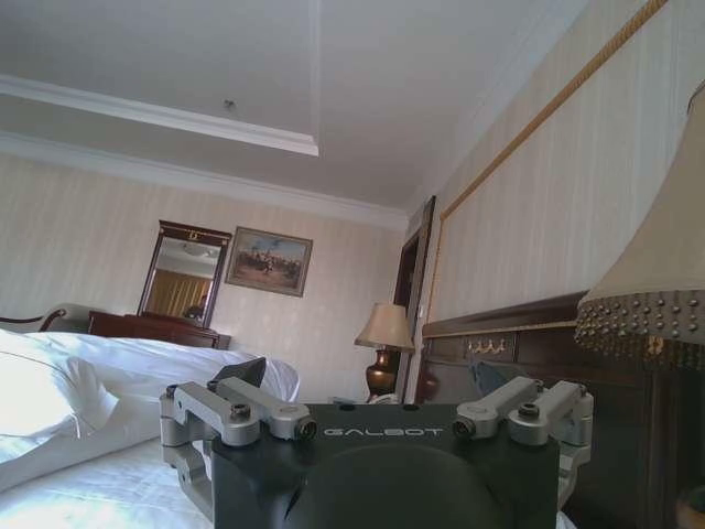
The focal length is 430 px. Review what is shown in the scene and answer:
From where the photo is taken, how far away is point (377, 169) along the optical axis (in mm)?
3607

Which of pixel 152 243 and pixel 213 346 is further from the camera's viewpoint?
pixel 152 243

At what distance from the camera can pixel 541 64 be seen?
176.6 centimetres

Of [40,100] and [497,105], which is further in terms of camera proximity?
[40,100]

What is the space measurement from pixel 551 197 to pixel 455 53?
1.093 meters

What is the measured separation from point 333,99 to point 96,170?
9.582 ft

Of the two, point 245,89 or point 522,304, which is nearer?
point 522,304

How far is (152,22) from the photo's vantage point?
8.086ft

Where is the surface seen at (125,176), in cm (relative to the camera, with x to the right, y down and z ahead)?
(-224.3, -90.6, 433.2)

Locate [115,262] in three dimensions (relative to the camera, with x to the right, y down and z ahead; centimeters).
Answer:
(-225.7, -3.6, 417.3)

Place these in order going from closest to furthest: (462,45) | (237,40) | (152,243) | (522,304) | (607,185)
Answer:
(607,185) < (522,304) < (462,45) < (237,40) < (152,243)

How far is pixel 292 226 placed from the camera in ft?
14.345

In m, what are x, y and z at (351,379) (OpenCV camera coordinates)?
(0.046, 1.086, 4.140)

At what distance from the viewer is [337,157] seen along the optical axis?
138.64 inches

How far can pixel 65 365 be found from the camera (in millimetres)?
937

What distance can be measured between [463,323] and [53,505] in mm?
1562

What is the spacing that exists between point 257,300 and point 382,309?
5.487 feet

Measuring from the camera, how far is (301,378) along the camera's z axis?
13.464 feet

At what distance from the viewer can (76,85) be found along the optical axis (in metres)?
3.323

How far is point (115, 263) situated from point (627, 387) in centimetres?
435.5

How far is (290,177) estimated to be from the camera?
4.131 meters

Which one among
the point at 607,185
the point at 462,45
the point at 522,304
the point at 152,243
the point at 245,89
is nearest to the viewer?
the point at 607,185

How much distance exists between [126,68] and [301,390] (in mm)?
2992
